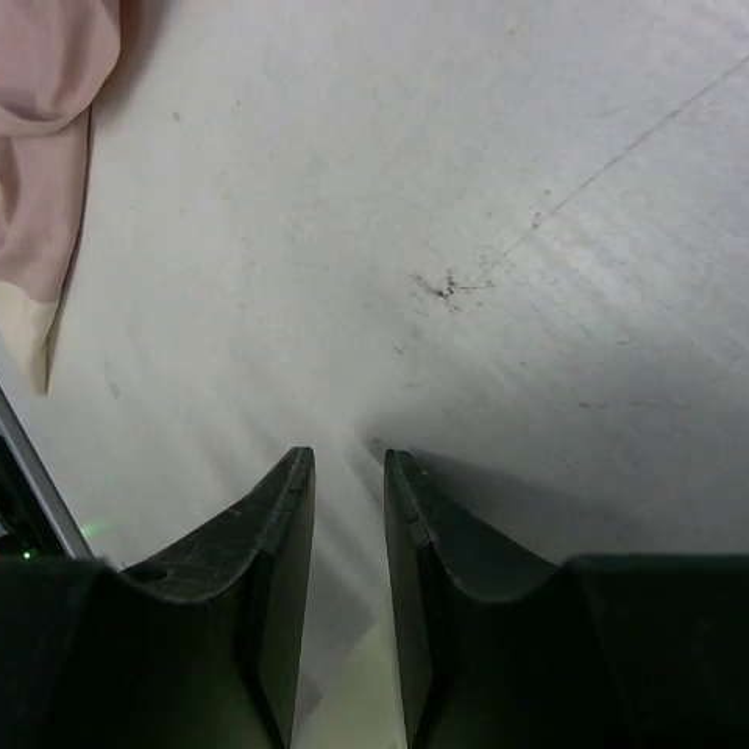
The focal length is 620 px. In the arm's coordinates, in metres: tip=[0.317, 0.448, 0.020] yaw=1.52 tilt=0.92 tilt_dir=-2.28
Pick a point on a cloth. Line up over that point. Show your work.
Cloth: pixel (47, 53)
Going straight down, the gripper lands at: (368, 436)
Offset right in the image ≈ -0.142 m
Offset up in the image ≈ 0.098 m
Image right, in the arm's axes = (cos(yaw), sin(yaw)) = (cos(1.52), sin(1.52)) = (0.051, 0.999)
Image up, in the arm's axes = (-sin(yaw), cos(yaw)) = (-0.999, 0.051)
Move = offset right · image right + offset up · image up = -0.142 · (0.051, 0.999) + 0.098 · (-0.999, 0.051) = (-0.105, -0.137) m
New position = tip + move = (0.317, 0.448) + (-0.105, -0.137) = (0.212, 0.311) m
Distance to move = √((-0.105)² + (-0.137)²) = 0.173 m
Lined up before moving (within 0.02 m)? 0.173 ≥ 0.02, so no
